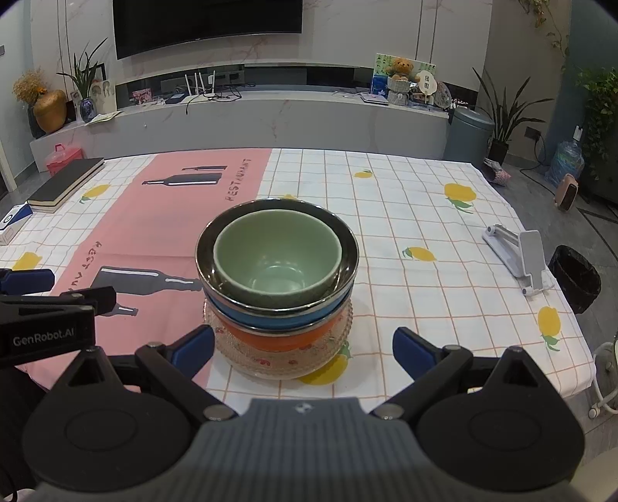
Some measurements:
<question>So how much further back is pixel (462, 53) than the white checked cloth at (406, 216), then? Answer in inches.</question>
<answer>31.6</answer>
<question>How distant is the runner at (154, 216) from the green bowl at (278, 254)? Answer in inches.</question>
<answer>12.0</answer>
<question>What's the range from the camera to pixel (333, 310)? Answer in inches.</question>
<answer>8.1</answer>
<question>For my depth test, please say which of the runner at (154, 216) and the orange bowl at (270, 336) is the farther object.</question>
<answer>runner</answer>
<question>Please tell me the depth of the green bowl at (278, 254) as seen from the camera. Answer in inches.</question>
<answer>10.0</answer>
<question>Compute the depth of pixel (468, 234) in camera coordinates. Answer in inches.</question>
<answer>17.0</answer>
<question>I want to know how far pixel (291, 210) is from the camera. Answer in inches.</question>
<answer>10.0</answer>
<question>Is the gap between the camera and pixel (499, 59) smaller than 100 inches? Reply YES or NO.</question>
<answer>YES.</answer>
